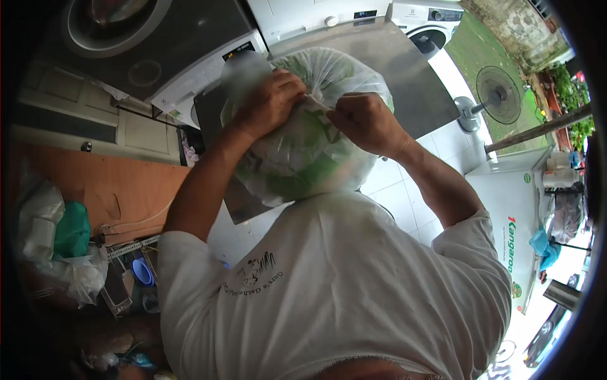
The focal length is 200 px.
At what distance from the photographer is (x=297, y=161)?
316mm

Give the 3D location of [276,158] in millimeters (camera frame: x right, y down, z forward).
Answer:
(-47, -38, 323)

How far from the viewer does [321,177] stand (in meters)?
0.338

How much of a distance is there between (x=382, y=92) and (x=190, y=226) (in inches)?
16.98

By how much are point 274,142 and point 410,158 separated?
21.8cm

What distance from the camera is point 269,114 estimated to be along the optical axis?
0.933 feet

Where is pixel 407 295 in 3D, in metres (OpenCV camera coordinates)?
(0.100, 0.111, 0.145)

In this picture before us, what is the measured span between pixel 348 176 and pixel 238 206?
16.82 inches

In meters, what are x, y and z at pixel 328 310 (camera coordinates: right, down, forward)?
(0.023, 0.122, 0.153)

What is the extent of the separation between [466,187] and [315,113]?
0.290m

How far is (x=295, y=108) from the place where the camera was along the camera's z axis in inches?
12.69

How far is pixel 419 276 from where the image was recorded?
0.161m

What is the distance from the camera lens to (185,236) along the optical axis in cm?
25.5

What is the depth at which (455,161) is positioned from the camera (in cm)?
122.4

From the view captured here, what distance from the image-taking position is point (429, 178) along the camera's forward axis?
25.3 cm

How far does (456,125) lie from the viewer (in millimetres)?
1234

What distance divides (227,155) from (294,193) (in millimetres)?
134

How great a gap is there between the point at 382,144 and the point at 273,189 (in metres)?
0.208
